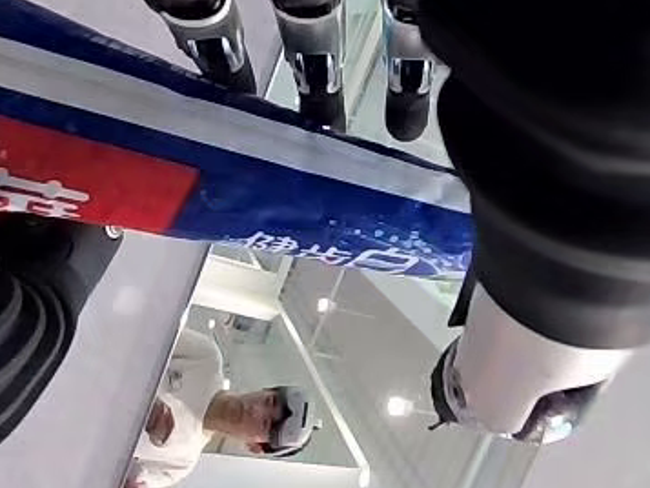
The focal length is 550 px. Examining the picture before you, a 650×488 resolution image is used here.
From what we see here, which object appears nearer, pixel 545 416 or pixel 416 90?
pixel 545 416

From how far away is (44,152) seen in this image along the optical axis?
14.5 cm

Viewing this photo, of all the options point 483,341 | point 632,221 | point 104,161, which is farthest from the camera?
point 104,161

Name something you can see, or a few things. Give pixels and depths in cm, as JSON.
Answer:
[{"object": "tube", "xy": [159, 152], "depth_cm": 14.7}]

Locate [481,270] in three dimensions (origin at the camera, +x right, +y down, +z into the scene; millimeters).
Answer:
(29, 5, 100)

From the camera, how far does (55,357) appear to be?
199mm

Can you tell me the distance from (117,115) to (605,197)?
0.116m

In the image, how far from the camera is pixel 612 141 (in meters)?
0.076

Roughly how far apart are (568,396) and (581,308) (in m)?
0.027

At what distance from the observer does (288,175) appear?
0.507 ft

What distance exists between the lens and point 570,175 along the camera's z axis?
0.085 metres

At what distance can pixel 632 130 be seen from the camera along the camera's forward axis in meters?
0.073

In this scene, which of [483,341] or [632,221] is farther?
[483,341]

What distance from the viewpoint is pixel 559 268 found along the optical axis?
0.088 m

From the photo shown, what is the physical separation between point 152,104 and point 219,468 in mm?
757

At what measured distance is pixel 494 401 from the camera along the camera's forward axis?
120mm

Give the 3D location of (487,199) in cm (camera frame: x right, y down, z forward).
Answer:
(2.5, -0.7, 8.4)
